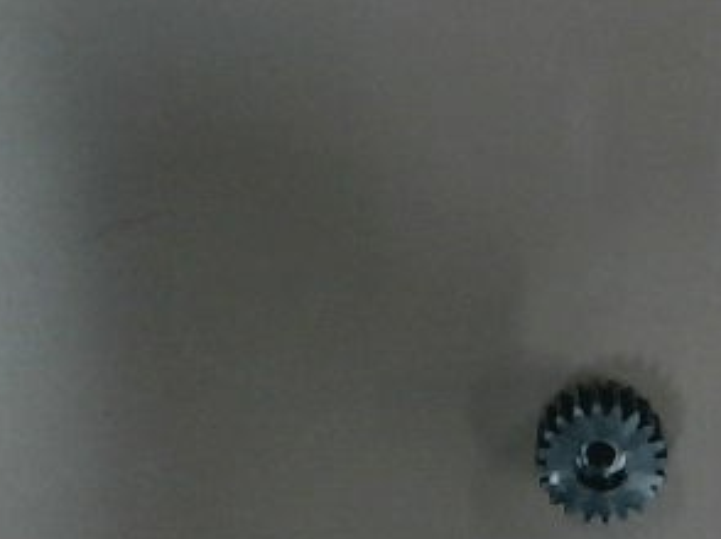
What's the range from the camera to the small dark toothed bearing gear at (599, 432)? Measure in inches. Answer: Maybe 7.4in.
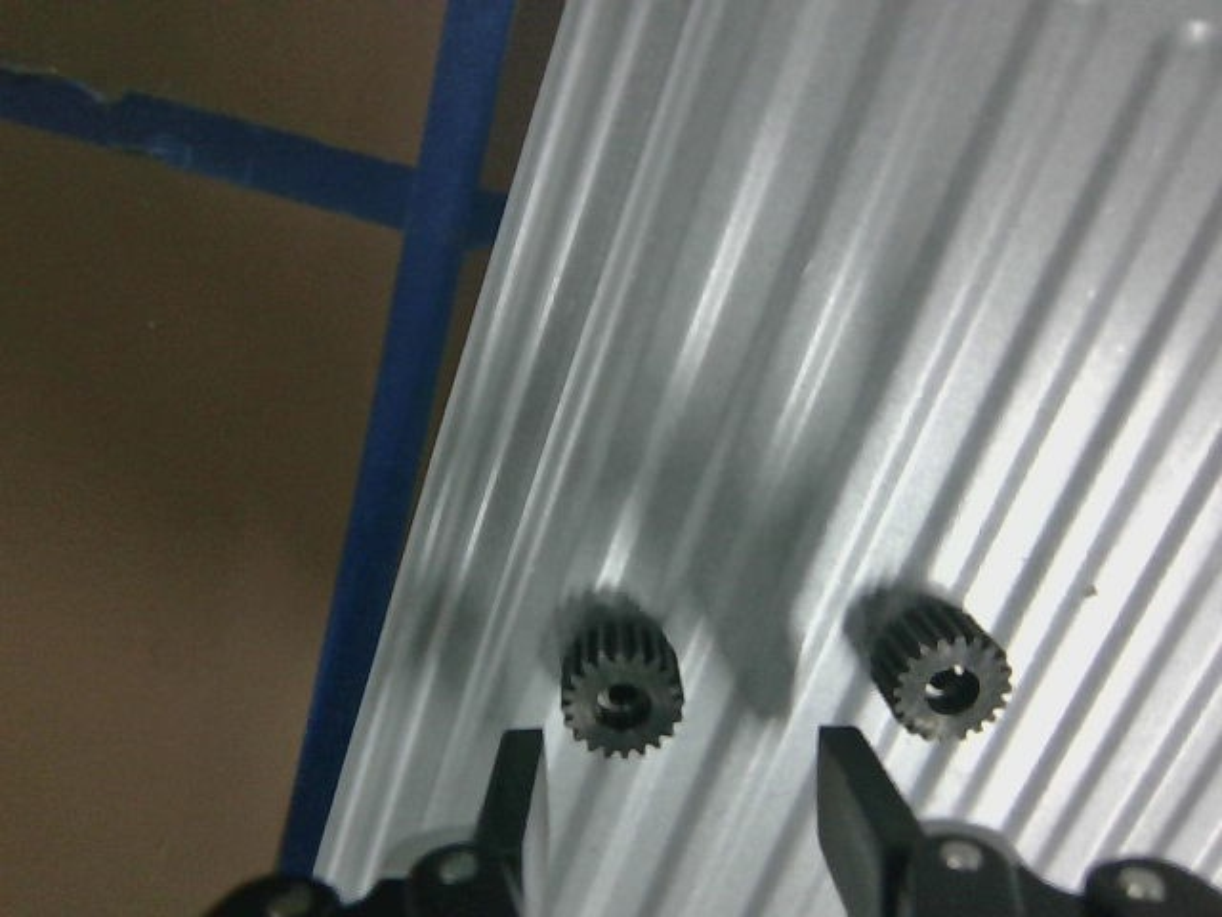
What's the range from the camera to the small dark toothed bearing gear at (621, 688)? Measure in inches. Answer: Maybe 6.2in.
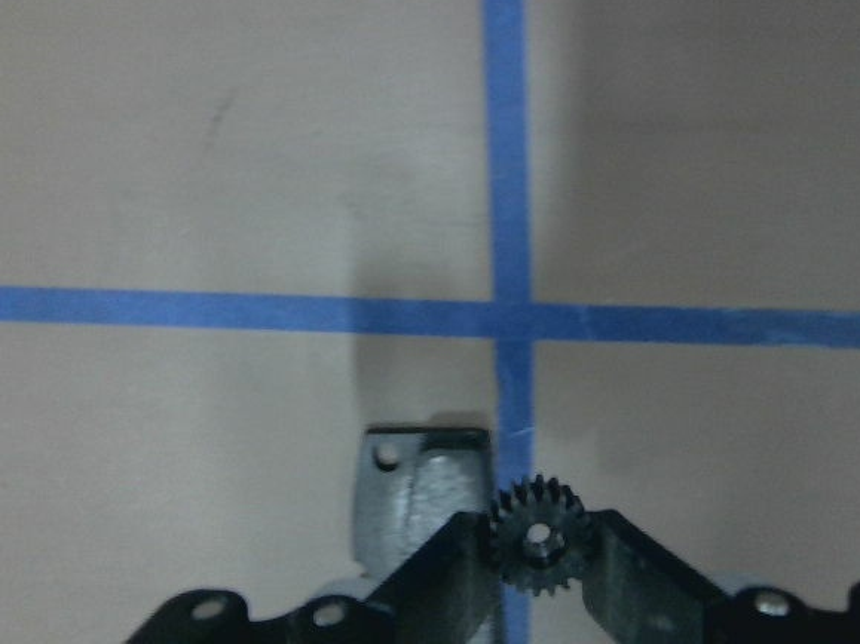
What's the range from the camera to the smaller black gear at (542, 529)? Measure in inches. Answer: Maybe 5.6in.
